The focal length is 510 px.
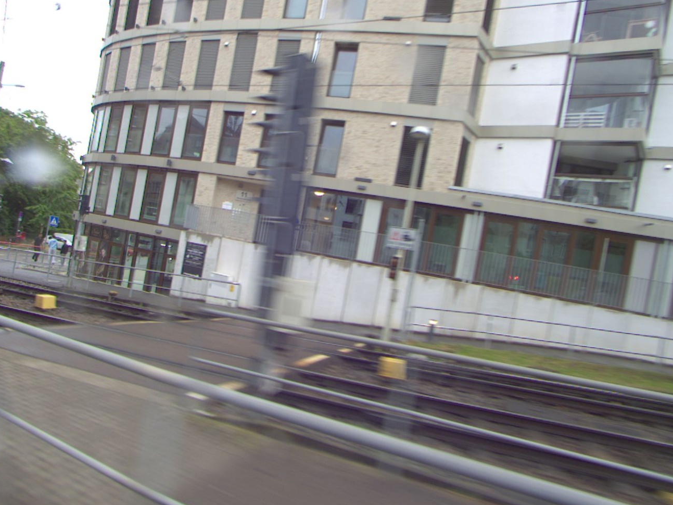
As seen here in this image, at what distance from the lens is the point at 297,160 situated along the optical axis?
4961 mm

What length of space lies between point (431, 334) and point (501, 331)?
127 inches

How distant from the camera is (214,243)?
18375 mm

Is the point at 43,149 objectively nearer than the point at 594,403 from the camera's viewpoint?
No

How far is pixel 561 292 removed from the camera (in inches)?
622

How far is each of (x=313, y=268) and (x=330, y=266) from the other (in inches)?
21.9

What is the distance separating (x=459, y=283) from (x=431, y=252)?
8.89ft

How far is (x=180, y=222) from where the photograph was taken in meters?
22.0

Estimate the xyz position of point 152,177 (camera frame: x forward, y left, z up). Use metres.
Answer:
(23.96, 8.84, 3.47)

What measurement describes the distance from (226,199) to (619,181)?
14092 mm

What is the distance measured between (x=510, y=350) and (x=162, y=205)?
14.9m

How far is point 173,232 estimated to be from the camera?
21.1m

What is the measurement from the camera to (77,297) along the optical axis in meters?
15.3

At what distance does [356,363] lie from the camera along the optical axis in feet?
32.8

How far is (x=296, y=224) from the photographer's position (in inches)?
198

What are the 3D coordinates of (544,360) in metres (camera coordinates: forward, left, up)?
(12.88, -4.93, -2.48)

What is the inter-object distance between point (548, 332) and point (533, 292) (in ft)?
3.85

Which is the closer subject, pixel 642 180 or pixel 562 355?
pixel 562 355

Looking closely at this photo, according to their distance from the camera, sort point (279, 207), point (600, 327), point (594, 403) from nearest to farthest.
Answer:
point (279, 207) → point (594, 403) → point (600, 327)

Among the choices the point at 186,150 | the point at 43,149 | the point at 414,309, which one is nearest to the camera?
the point at 414,309

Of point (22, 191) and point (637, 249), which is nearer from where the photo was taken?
point (637, 249)

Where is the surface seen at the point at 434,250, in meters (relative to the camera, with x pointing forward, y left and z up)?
(18.55, -3.40, 0.05)

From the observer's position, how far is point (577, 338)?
15564mm
